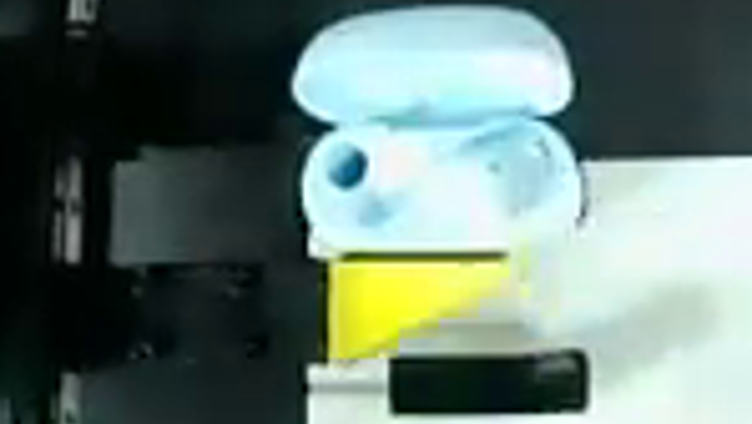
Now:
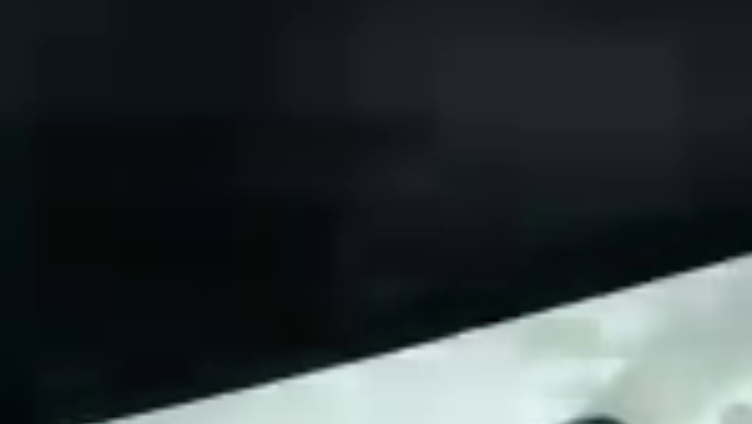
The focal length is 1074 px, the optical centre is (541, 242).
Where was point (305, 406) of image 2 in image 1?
[723, 168]
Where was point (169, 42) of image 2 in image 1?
[657, 2]
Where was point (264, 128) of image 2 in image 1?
[707, 56]
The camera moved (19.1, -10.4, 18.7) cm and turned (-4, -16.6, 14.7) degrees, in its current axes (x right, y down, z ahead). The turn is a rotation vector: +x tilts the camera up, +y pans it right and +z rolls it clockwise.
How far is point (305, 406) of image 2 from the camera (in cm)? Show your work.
Same point in image 1: (723, 168)
Lens distortion: small
Without the rotation = (723, 168) rotated by (4, 16.6, -14.7) degrees = (1031, -10)
Shift in x = 1031 - 305 = 726 px
Pixels from centre = 1031 - 541 = 490 px
Depth = (focal length * move right - pixels from centre * move ahead) / shift = (1074 * 19.1 - 490 * 18.7) / 726 = (20513.4 - 9163) / 726 = 11350.4 / 726 = 15.6 cm
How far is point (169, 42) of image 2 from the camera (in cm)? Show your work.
Same point in image 1: (657, 2)
Lens distortion: too large to triangulate
Depth by eye ≈ 17.9 cm
